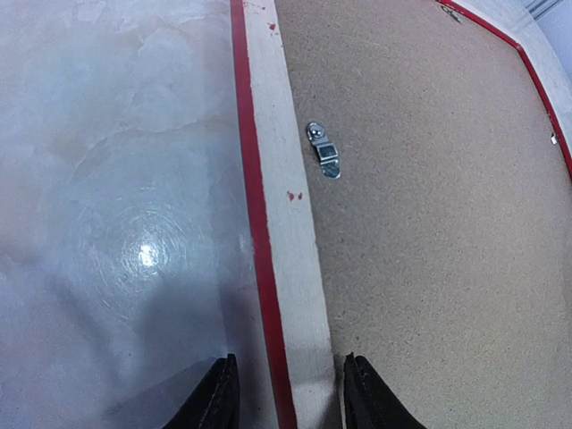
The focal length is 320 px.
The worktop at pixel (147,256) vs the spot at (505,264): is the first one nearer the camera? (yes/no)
Yes
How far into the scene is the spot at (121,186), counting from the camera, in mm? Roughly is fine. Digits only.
99
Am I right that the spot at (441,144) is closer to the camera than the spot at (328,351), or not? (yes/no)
No
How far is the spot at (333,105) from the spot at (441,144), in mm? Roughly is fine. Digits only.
64
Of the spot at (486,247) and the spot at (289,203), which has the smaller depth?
spot at (289,203)
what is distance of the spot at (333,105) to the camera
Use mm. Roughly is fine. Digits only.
131
